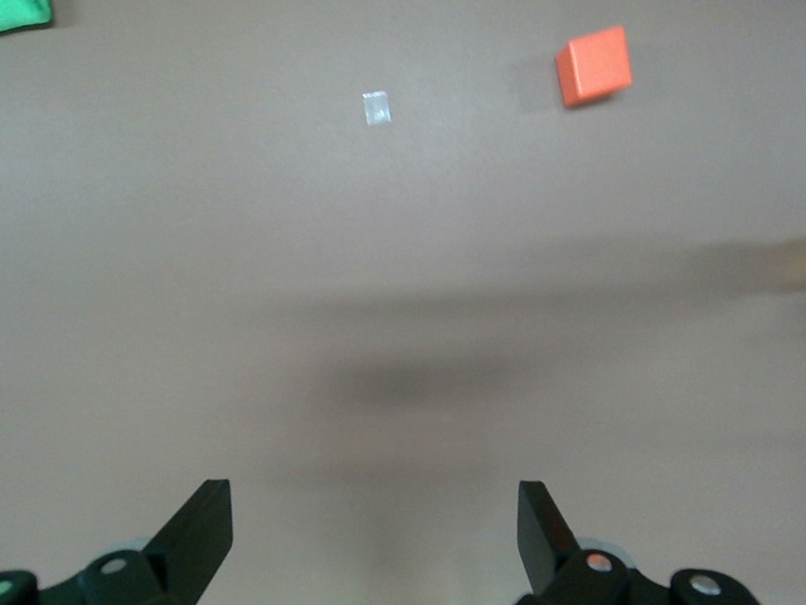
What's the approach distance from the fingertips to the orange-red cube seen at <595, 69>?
~29.7 centimeters

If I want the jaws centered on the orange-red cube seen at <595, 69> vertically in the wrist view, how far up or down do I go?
Up: 25.2 centimeters

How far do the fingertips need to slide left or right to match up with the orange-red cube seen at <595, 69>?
Right: 18.0 centimeters

